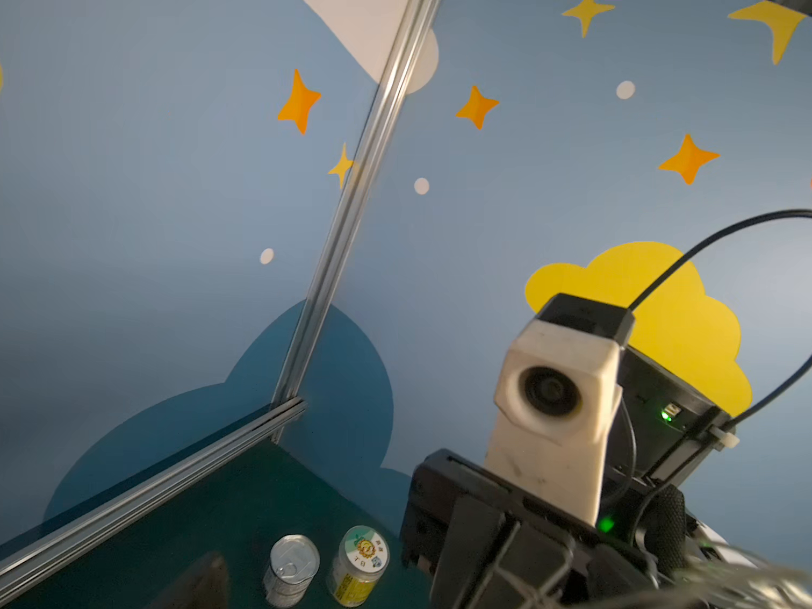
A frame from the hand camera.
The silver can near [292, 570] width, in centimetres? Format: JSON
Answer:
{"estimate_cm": 6.6}
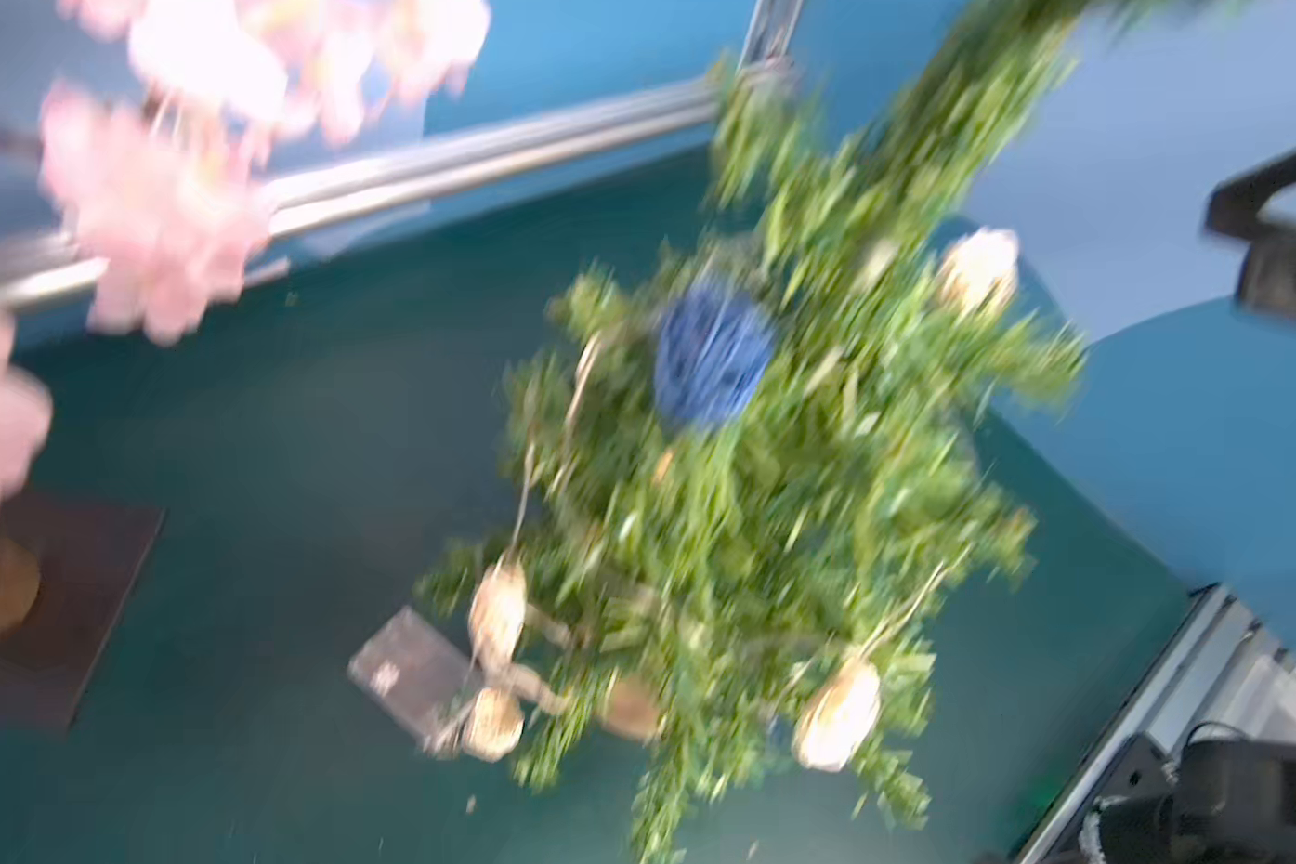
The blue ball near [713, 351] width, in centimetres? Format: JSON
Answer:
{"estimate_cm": 2.7}
